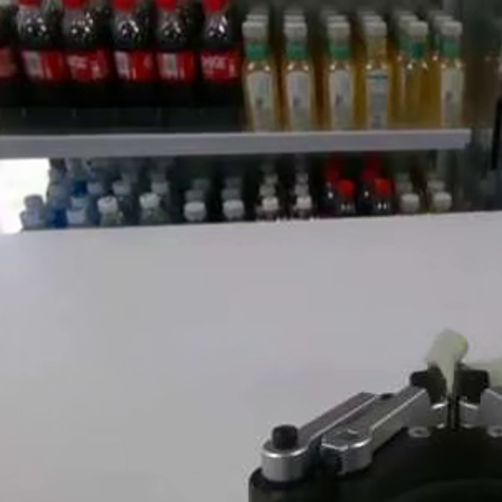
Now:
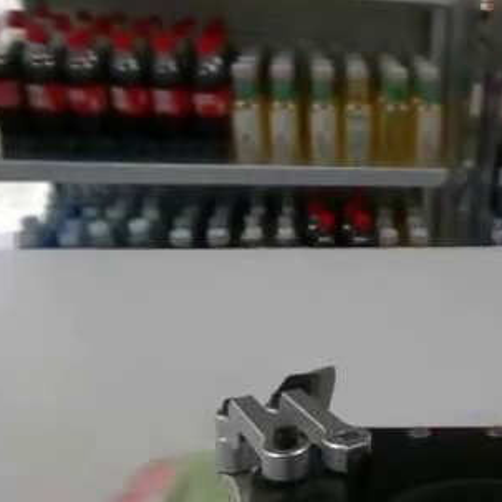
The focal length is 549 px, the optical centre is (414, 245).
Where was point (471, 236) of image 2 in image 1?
[493, 199]
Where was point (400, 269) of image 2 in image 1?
[457, 237]
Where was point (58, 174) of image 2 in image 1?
[60, 149]
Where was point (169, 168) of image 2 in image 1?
[180, 137]
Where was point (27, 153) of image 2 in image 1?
[26, 127]
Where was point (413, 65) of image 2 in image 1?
[432, 19]
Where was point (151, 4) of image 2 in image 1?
out of view
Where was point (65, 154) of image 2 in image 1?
[67, 127]
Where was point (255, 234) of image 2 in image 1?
[272, 205]
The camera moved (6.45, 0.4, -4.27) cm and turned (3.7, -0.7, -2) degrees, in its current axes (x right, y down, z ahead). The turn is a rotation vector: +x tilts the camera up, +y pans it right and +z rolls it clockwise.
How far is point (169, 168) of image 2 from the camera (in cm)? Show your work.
Same point in image 1: (180, 137)
Lens distortion: small
Without the rotation = (180, 137) rotated by (-3.7, 0.7, 2) degrees = (194, 166)
Parallax in x = 194 − 169 = 25 px
Pixels from centre = 194 − 414 = -220 px
Depth = (focal length × move right − pixels from centre × move ahead) / parallax = (549 × 6.45 − (-220) × (-4.27)) / 25 = (3541.05 − 939.4) / 25 = 2601.65 / 25 = 104.1 cm
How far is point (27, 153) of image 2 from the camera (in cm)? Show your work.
Same point in image 1: (26, 127)
Lens distortion: too large to triangulate
Depth by eye ≈ 101.5 cm
